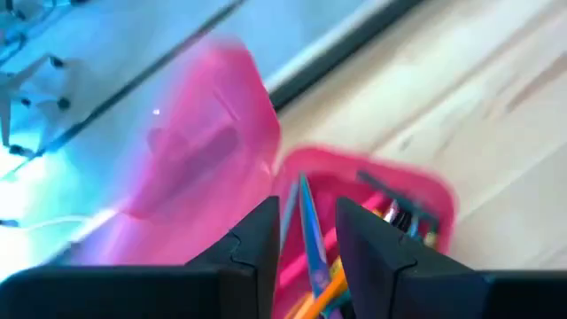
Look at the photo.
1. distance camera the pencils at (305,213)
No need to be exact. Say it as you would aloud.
Twenty-five centimetres.
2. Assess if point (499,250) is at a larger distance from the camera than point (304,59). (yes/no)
No.
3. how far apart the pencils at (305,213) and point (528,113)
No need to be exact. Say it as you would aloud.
Twenty-one centimetres.
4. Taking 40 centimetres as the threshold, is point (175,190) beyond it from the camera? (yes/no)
No.
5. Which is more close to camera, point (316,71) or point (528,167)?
Point (528,167).
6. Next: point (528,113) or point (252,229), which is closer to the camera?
Point (252,229).
